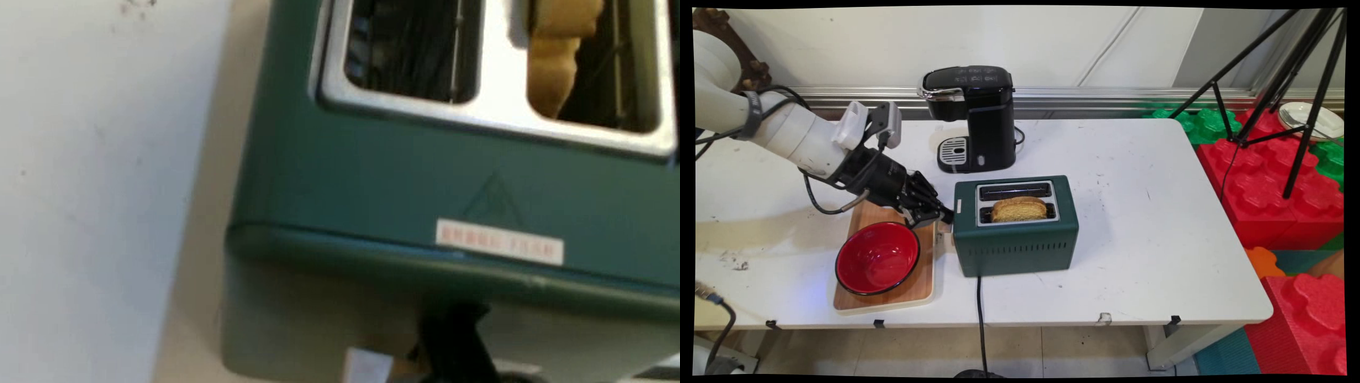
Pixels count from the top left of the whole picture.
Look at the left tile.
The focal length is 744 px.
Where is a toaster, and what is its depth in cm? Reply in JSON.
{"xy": [353, 186], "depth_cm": 17.4}
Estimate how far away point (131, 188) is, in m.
0.342
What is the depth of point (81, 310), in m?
0.319
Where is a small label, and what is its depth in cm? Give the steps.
Location: (501, 240)
Edge pixels: (436, 230), (563, 253)
Span in pixels = √((563 - 436)² + (253 - 230)²) = 129 px
Physical span ≈ 3.0 cm
Distance = focal length × physical span / span in pixels = 744 × 3.0 / 129 = 17.3 cm
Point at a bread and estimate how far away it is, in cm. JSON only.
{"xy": [562, 11], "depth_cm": 18.5}
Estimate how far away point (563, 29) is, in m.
0.187
